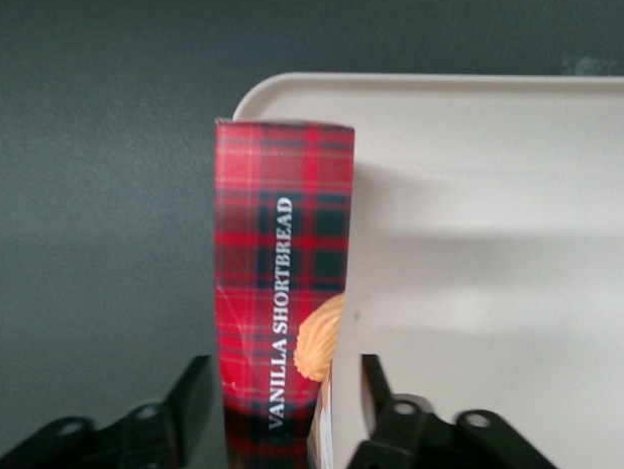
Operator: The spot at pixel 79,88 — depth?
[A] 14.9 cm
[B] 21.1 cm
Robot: [B] 21.1 cm
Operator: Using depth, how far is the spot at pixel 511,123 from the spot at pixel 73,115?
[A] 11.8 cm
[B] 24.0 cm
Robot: [B] 24.0 cm
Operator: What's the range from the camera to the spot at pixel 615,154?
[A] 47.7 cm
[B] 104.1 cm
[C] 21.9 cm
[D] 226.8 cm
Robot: [C] 21.9 cm
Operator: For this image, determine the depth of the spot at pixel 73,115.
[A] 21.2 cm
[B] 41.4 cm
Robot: [A] 21.2 cm
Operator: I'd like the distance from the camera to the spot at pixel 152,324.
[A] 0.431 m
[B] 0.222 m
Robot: [B] 0.222 m
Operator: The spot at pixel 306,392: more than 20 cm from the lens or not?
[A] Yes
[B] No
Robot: [B] No
